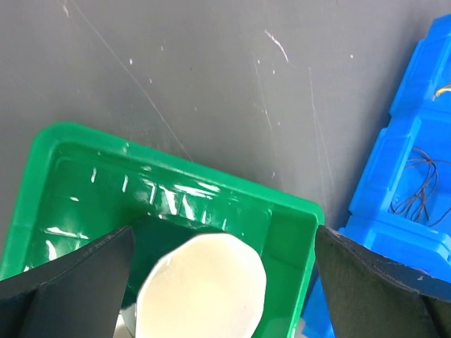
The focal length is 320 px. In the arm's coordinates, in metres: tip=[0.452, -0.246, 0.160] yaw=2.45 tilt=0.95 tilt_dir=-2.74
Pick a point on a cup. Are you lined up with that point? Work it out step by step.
Cup: at (200, 305)
Spot straight below the gripper: (189, 224)
Error right in the image ~ 0.002 m
Error up in the image ~ -0.045 m
Image right, in the arm's axes = (cos(yaw), sin(yaw)) = (cos(2.45), sin(2.45)) = (-0.770, 0.638)
Image up, in the arm's axes = (-sin(yaw), cos(yaw)) = (-0.638, -0.770)
Move = error right * image right + error up * image up = 0.002 * (-0.770, 0.638) + (-0.045) * (-0.638, -0.770) = (0.027, 0.036) m
New position = tip + move = (0.452, -0.246) + (0.027, 0.036) = (0.479, -0.210) m
Distance to move = sqrt(0.027**2 + 0.036**2) = 0.045 m
Lined up (within 0.02 m)? 0.045 >= 0.02, so no
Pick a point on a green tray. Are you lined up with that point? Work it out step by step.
Green tray: at (91, 181)
Spot straight below the gripper: (189, 224)
Error right in the image ~ -0.036 m
Error up in the image ~ 0.023 m
Image right, in the arm's axes = (cos(yaw), sin(yaw)) = (cos(2.45), sin(2.45)) = (-0.770, 0.638)
Image up, in the arm's axes = (-sin(yaw), cos(yaw)) = (-0.638, -0.770)
Move = error right * image right + error up * image up = -0.036 * (-0.770, 0.638) + 0.023 * (-0.638, -0.770) = (0.013, -0.041) m
New position = tip + move = (0.452, -0.246) + (0.013, -0.041) = (0.465, -0.287) m
Distance to move = sqrt(0.013**2 + (-0.041)**2) = 0.043 m
Lined up (within 0.02 m)? 0.043 >= 0.02, so no
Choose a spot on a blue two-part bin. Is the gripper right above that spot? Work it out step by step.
Blue two-part bin: at (435, 125)
Spot straight below the gripper: (189, 224)
Error right in the image ~ 0.345 m
Error up in the image ~ 0.085 m
Image right, in the arm's axes = (cos(yaw), sin(yaw)) = (cos(2.45), sin(2.45)) = (-0.770, 0.638)
Image up, in the arm's axes = (-sin(yaw), cos(yaw)) = (-0.638, -0.770)
Move = error right * image right + error up * image up = 0.345 * (-0.770, 0.638) + 0.085 * (-0.638, -0.770) = (-0.320, 0.155) m
New position = tip + move = (0.452, -0.246) + (-0.320, 0.155) = (0.132, -0.091) m
Distance to move = sqrt((-0.320)**2 + 0.155**2) = 0.356 m
Lined up (within 0.02 m)? 0.356 >= 0.02, so no
